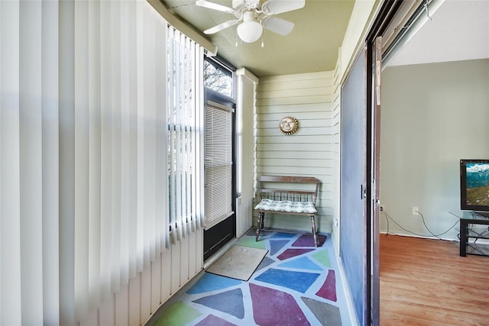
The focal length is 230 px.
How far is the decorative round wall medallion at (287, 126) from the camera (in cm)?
384.0
